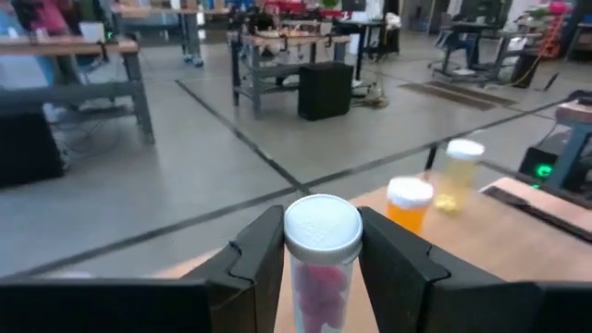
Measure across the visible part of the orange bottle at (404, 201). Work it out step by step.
Physical span ≈ 2.4 cm
Edge pixels: (386, 196), (427, 208)
Apparent span = sqrt((427 - 386)^2 + (208 - 196)^2) = 43 px
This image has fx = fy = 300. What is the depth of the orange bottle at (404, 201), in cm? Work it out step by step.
Distance = focal length * physical span / apparent span = 300 * 2.4 / 43 = 16.7 cm
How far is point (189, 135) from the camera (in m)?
2.808
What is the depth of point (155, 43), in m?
5.244
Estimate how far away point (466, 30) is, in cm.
475.7
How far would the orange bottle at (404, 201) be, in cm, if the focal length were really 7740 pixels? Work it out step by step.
Distance = focal length * physical span / apparent span = 7740 * 2.4 / 43 = 432.0 cm
